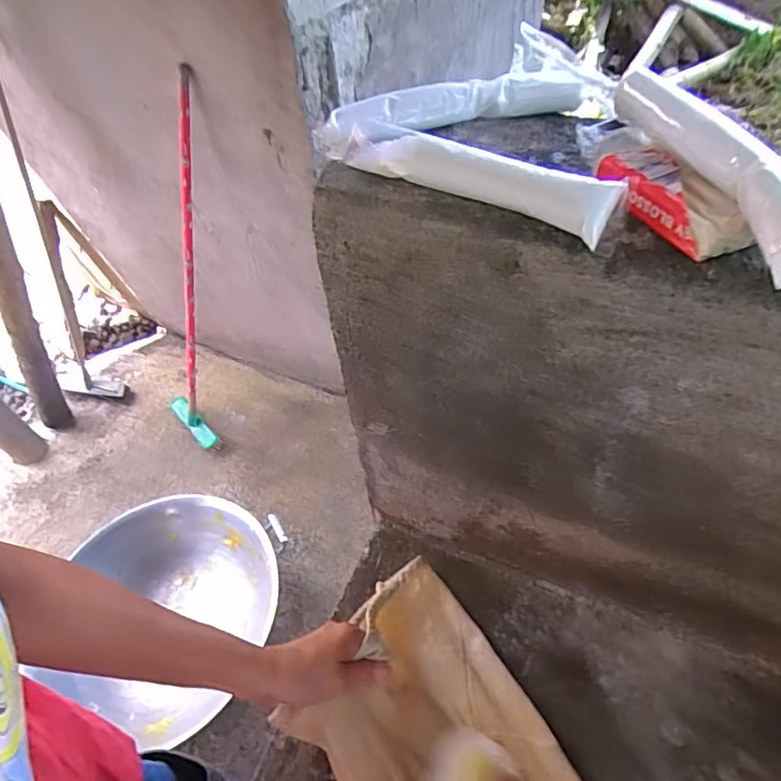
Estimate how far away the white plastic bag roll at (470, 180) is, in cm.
27.2
